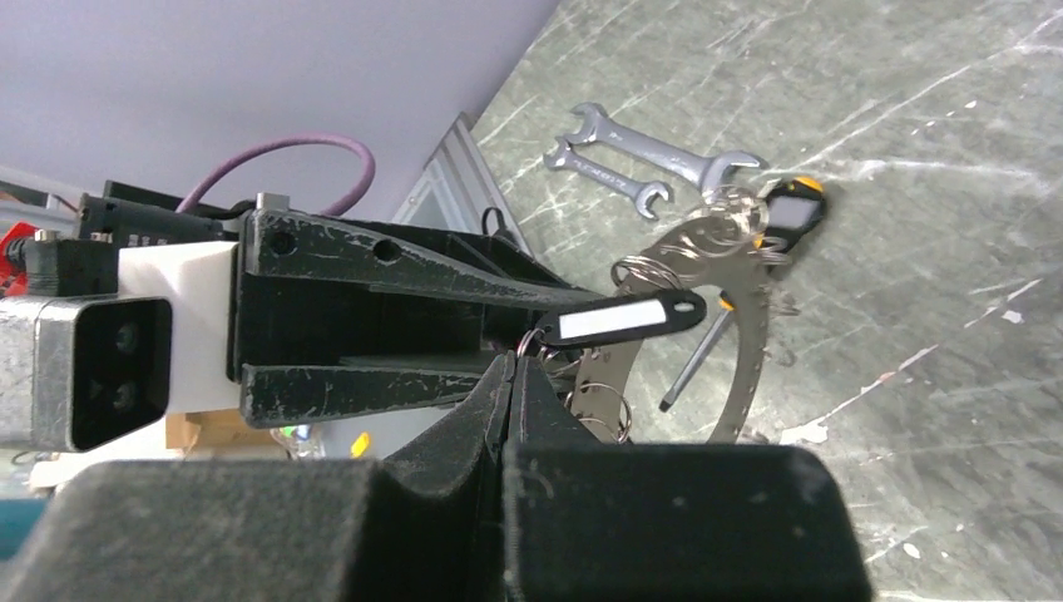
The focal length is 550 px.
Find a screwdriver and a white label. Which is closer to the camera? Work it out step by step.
Screwdriver: at (795, 200), depth ≈ 35.8 cm
White label: at (639, 314), depth ≈ 17.9 cm
Compare the depths: 17.9 < 35.8
Closer to the camera: white label
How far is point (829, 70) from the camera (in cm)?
38.2
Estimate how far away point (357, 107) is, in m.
0.636
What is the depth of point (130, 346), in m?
0.161
